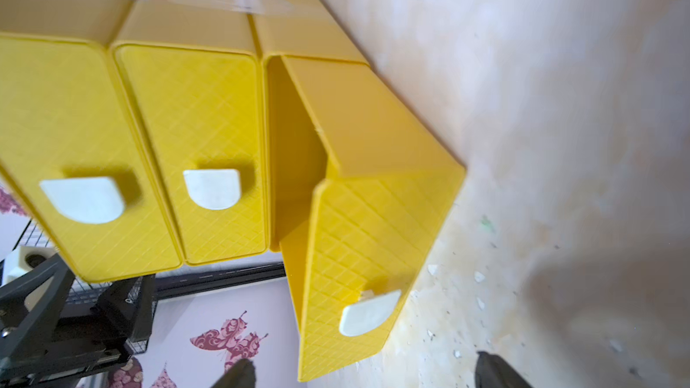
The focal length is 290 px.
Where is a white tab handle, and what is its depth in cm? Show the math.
Pixel: (369, 317)
Edges: (342, 335), (387, 292)
Size in the image = √((387 − 342)² + (335 − 292)²) = 62 px
Actual size ≈ 3.8 cm
Depth = focal length × actual size / size in the image = 290 × 3.8 / 62 = 17.8 cm
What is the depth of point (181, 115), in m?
0.18
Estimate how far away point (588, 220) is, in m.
0.09
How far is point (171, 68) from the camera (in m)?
0.16
